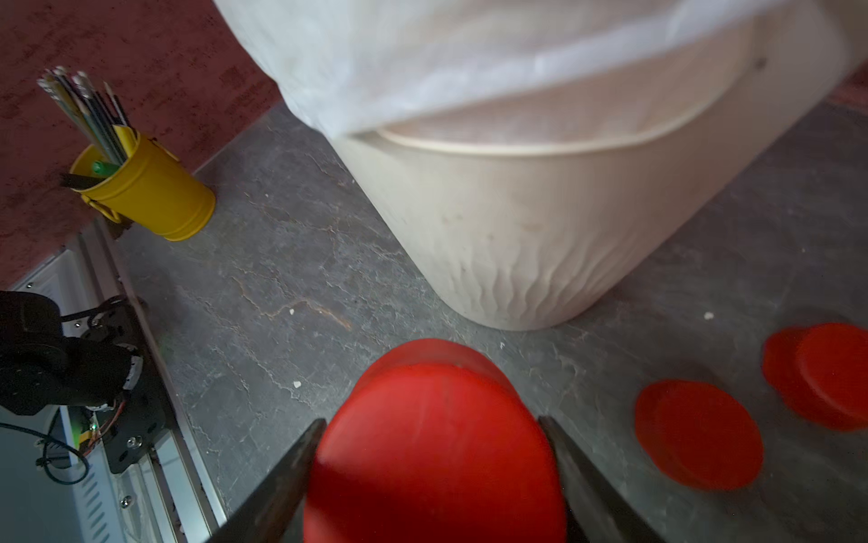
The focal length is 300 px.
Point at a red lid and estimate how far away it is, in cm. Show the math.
Location: (432, 413)
Edge pixels: (321, 440), (547, 440)
Apparent size = 547 - 321 = 226 px
Physical size ≈ 5.8 cm
Depth = focal length · physical size / apparent size = 300 · 5.8 / 226 = 7.7 cm
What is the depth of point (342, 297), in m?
0.357
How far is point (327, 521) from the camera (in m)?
0.073
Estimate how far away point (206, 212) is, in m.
0.455
